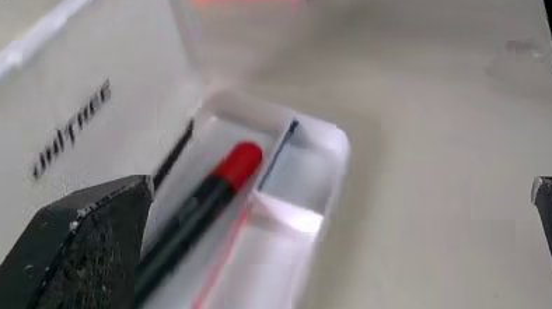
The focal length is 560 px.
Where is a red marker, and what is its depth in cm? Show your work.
Pixel: (199, 211)
Edge pixels: (176, 212), (202, 234)
Size in pixels = sqrt((202 - 176)^2 + (234 - 212)^2) = 34 px
True size ≈ 1.5 cm
Distance from the camera = focal length * true size / size in pixels = 560 * 1.5 / 34 = 24.7 cm
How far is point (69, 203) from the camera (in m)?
0.08
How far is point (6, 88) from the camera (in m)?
0.18
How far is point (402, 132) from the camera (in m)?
0.34
